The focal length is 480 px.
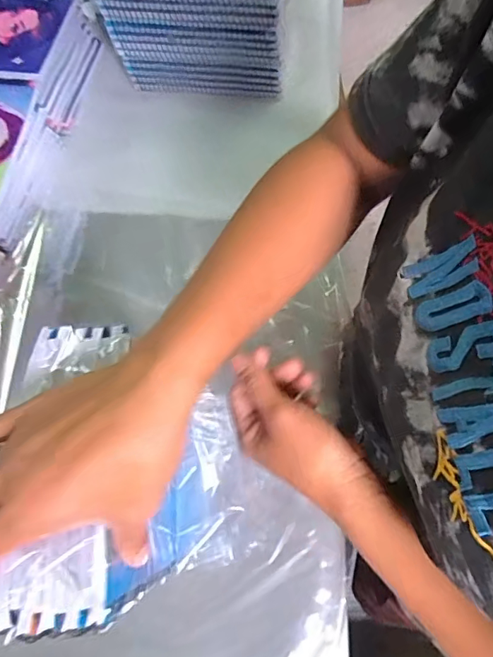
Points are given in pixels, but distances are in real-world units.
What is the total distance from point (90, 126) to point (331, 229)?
0.437 meters

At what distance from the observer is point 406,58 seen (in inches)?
9.29

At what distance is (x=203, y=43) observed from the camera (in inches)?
20.76

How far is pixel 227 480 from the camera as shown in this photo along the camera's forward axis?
1.527 ft

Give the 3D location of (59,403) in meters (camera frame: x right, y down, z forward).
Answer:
(-0.093, 0.035, 0.262)

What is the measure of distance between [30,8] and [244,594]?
0.679 m

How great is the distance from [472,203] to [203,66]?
46.8cm

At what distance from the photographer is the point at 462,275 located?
21.9 centimetres

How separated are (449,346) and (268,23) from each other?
1.410 ft

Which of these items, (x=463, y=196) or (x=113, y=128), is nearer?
(x=463, y=196)

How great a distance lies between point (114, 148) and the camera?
590mm

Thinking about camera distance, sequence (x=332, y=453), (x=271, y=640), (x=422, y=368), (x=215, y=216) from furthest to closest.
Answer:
(x=215, y=216)
(x=271, y=640)
(x=332, y=453)
(x=422, y=368)

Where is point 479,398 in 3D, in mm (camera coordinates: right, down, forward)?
(104, 29, 204)

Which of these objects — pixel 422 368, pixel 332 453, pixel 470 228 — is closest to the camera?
pixel 470 228

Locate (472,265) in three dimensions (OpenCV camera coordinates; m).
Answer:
(0.108, -0.031, 0.212)

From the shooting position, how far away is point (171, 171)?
0.583m

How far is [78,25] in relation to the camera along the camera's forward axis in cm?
58.6

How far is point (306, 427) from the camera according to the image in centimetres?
31.4

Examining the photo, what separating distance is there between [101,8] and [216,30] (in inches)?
4.93

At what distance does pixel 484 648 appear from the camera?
0.889ft

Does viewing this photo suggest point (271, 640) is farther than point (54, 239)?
No

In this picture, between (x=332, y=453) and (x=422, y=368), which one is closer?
(x=422, y=368)

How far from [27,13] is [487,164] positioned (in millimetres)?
602
